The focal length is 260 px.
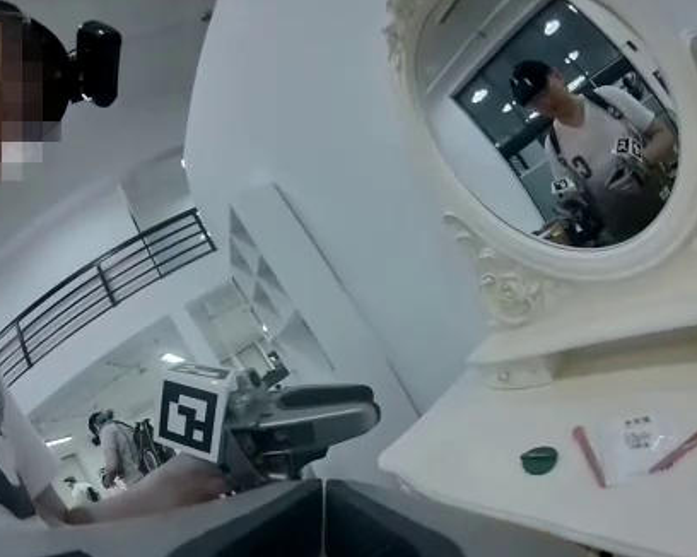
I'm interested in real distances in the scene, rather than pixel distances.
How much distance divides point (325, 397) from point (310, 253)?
1.065m

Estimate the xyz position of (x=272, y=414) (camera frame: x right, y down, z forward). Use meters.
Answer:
(-0.064, 0.112, 0.190)

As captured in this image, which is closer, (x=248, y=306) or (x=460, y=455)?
(x=460, y=455)

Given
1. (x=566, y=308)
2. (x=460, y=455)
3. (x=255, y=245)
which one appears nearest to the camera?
(x=460, y=455)

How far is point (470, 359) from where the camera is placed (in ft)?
1.888

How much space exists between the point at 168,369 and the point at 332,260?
3.560 feet

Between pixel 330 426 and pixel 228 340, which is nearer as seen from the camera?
pixel 330 426

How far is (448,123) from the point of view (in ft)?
1.915

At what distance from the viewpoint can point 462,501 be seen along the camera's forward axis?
0.280m

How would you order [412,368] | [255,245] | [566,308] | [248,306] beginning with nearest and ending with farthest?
1. [566,308]
2. [412,368]
3. [255,245]
4. [248,306]

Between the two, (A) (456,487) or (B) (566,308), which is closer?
(A) (456,487)

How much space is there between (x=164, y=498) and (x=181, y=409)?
111 millimetres

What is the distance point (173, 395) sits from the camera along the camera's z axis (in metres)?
0.162

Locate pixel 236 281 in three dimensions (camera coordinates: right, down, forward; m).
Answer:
(-0.841, -0.006, 1.877)

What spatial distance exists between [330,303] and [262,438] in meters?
1.028

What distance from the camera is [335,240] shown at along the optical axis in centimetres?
115.1

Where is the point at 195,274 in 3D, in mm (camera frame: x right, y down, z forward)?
(-1948, -135, 3060)

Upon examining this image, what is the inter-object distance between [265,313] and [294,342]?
27.4cm

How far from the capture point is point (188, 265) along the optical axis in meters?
3.089

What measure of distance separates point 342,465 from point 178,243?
11.700 ft

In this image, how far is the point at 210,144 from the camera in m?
1.858

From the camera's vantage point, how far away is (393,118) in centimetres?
64.3

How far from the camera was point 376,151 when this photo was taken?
0.760 m
